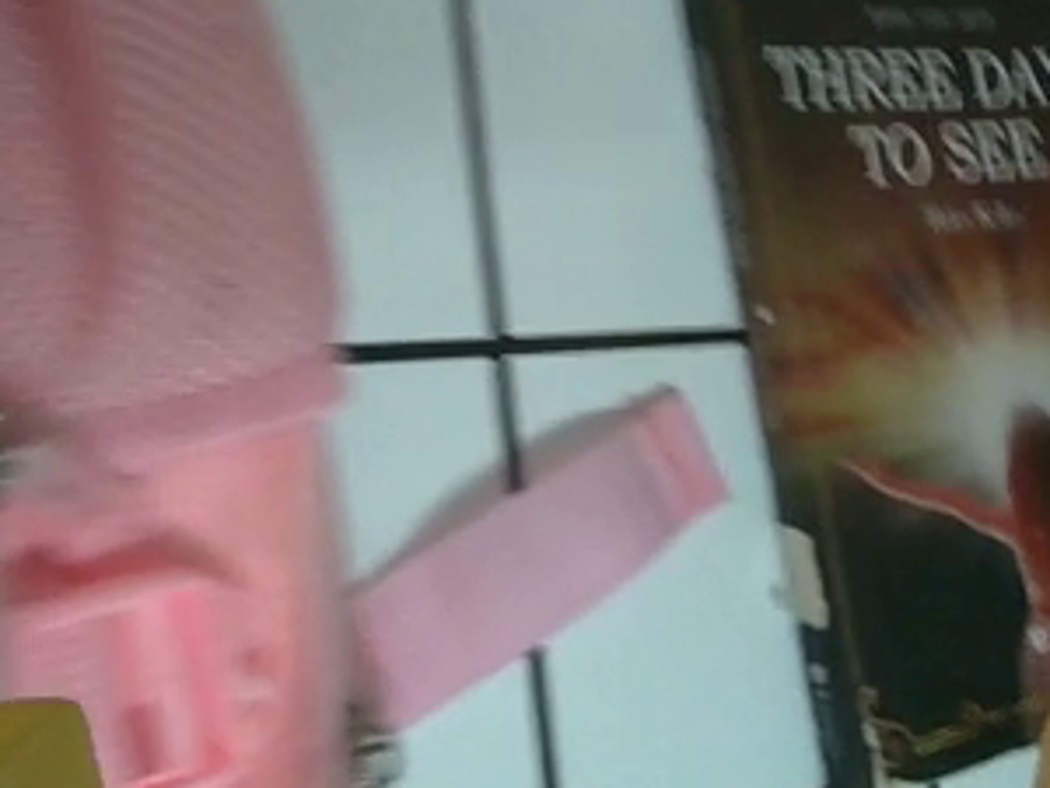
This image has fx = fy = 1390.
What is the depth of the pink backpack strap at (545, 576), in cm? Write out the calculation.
True size ≈ 2.7 cm
Endpoints: (495, 505), (574, 617)
Apparent size = sqrt((574 - 495)^2 + (617 - 505)^2) = 137 px
Distance from the camera = focal length * true size / apparent size = 1390 * 2.7 / 137 = 27.4 cm
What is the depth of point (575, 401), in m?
0.283
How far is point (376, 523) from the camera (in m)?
0.254
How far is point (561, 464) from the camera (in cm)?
27.7
